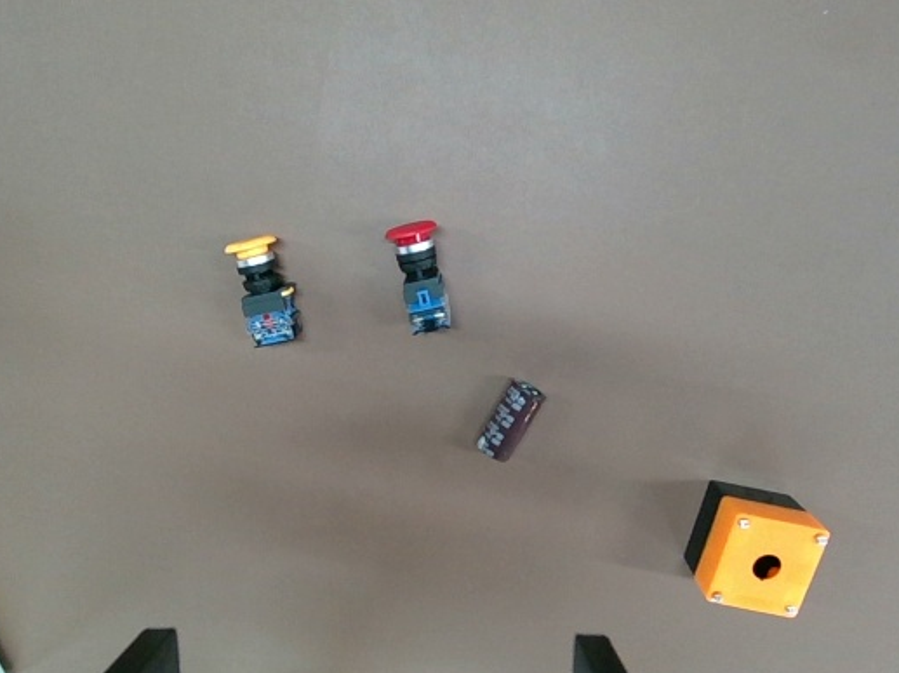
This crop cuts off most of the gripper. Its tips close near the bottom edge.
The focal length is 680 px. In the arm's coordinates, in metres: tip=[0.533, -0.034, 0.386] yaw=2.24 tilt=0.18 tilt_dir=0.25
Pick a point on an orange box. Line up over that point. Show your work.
Orange box: pixel (759, 550)
Going straight down, the gripper lands at: (442, 347)
Error right in the image ≈ 0.238 m
Error up in the image ≈ -0.141 m
Image right, in the arm's axes = (cos(yaw), sin(yaw)) = (cos(2.24), sin(2.24)) = (-0.620, 0.784)
Image up, in the arm's axes = (-sin(yaw), cos(yaw)) = (-0.784, -0.620)
Move = error right · image right + error up · image up = 0.238 · (-0.620, 0.784) + (-0.141) · (-0.784, -0.620) = (-0.037, 0.274) m
Target = tip + move = (0.533, -0.034) + (-0.037, 0.274) = (0.496, 0.240) m
Distance to move = √((-0.037)² + 0.274²) = 0.276 m
Lined up to begin with (within 0.02 m)? 0.276 ≥ 0.02, so no
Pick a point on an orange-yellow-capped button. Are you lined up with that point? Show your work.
Orange-yellow-capped button: pixel (261, 291)
Going straight down, the gripper lands at: (442, 347)
Error right in the image ≈ -0.136 m
Error up in the image ≈ 0.048 m
Image right, in the arm's axes = (cos(yaw), sin(yaw)) = (cos(2.24), sin(2.24)) = (-0.620, 0.784)
Image up, in the arm's axes = (-sin(yaw), cos(yaw)) = (-0.784, -0.620)
Move = error right · image right + error up · image up = -0.136 · (-0.620, 0.784) + 0.048 · (-0.784, -0.620) = (0.047, -0.136) m
Target = tip + move = (0.533, -0.034) + (0.047, -0.136) = (0.580, -0.170) m
Distance to move = √(0.047² + (-0.136)²) = 0.144 m
Lined up (within 0.02 m)? 0.144 ≥ 0.02, so no
